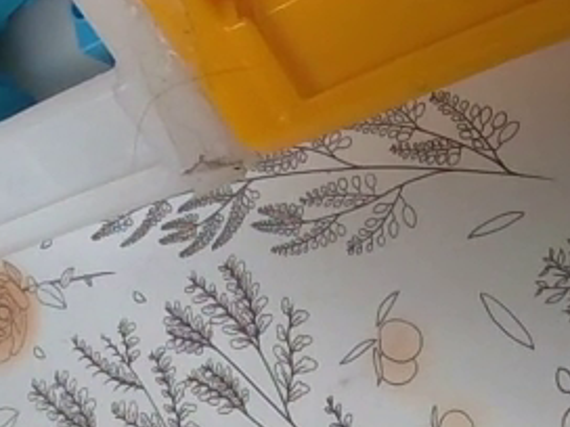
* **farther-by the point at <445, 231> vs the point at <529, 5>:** 0.04 m
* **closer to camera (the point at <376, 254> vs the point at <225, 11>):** The point at <225, 11>
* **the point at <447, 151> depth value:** 0.17 m
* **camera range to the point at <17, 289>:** 0.22 m
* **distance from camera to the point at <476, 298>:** 0.16 m
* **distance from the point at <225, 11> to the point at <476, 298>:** 0.07 m
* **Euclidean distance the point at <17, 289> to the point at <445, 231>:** 0.12 m
